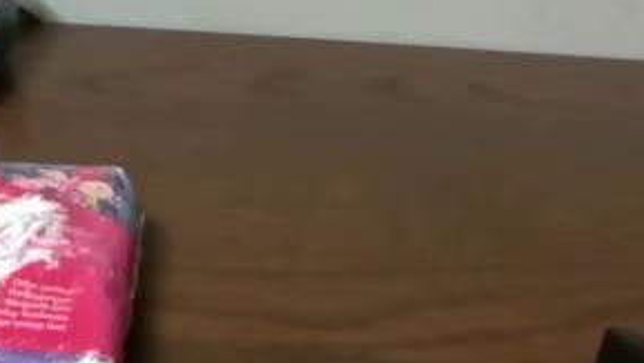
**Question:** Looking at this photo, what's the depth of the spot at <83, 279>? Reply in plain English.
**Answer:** About 25.6 cm.

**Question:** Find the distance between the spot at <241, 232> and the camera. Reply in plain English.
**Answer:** 38.0 cm or so.

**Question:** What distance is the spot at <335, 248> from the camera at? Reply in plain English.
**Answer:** 38.0 cm or so.

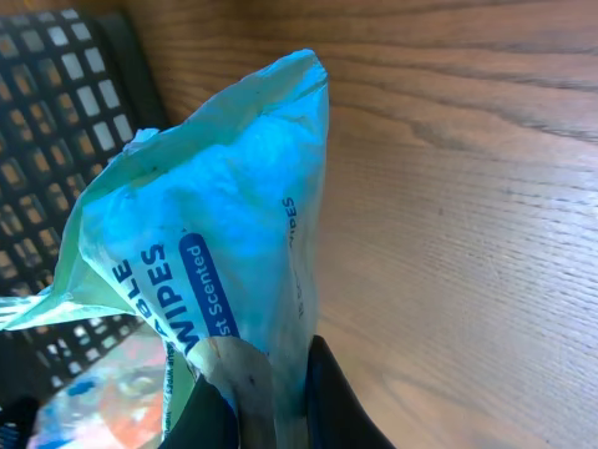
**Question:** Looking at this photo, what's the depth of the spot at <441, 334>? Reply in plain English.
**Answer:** About 26.9 cm.

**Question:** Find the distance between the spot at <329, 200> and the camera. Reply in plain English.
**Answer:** 28.7 cm or so.

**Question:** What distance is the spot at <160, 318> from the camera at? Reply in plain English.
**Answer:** 7.8 cm or so.

